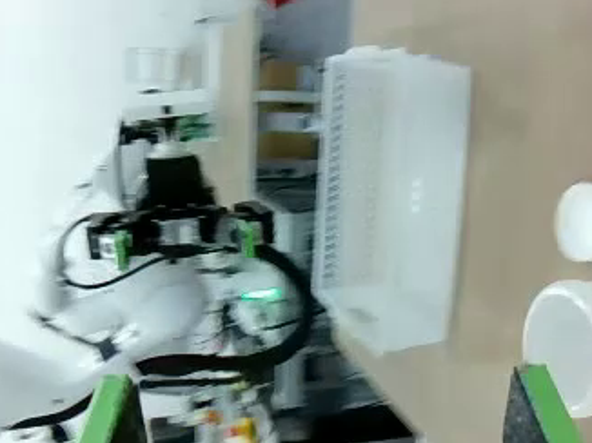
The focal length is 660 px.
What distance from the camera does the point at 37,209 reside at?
409.6cm

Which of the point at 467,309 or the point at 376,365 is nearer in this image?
the point at 467,309

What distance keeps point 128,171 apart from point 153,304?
0.594ft

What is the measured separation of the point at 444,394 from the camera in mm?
634

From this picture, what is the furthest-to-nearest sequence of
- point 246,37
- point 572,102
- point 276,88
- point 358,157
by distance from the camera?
1. point 276,88
2. point 246,37
3. point 358,157
4. point 572,102

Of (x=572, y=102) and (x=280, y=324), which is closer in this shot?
(x=572, y=102)

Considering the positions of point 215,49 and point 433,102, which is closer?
point 433,102

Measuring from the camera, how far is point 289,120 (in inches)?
68.14

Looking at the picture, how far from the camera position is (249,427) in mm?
1989

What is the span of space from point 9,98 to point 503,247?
397.4 centimetres

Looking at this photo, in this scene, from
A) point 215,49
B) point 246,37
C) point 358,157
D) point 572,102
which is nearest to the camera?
point 572,102

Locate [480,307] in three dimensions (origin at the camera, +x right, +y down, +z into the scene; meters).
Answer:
(0.166, 0.078, 0.570)

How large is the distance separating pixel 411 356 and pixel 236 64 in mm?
1217

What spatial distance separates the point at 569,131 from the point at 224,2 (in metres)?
4.05

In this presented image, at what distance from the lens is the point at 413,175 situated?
583mm

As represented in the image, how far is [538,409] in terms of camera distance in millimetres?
116

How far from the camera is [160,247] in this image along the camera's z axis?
539mm

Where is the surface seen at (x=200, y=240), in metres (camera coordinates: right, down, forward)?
(-0.078, 0.016, 0.534)

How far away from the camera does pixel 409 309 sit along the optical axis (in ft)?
2.02

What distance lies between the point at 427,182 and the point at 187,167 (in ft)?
0.71

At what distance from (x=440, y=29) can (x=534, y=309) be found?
47.2cm

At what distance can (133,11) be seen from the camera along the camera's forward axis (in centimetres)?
399.7

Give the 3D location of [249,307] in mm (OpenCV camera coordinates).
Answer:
(-139, 259, 1952)
